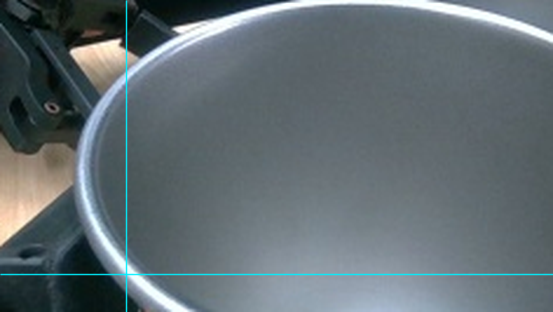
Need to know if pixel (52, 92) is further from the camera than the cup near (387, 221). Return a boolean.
True
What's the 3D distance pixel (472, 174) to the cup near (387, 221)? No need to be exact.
3cm
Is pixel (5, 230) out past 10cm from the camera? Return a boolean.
True
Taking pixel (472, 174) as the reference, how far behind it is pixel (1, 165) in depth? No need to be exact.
15cm
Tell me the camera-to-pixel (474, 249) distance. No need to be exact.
11cm
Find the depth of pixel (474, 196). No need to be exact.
11cm
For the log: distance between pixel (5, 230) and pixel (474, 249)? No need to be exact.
19cm
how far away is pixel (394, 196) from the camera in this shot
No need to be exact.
13cm
